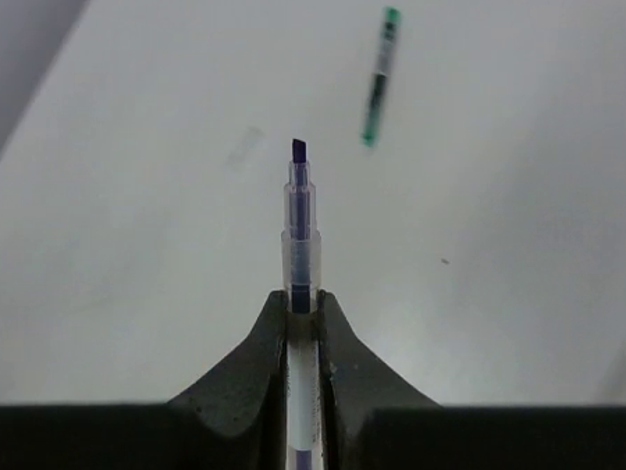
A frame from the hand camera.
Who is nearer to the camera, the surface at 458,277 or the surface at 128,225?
surface at 458,277
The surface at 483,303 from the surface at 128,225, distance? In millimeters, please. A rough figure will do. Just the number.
327
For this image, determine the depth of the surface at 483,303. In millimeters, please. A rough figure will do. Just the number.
340
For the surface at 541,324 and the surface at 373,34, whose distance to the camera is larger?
surface at 373,34
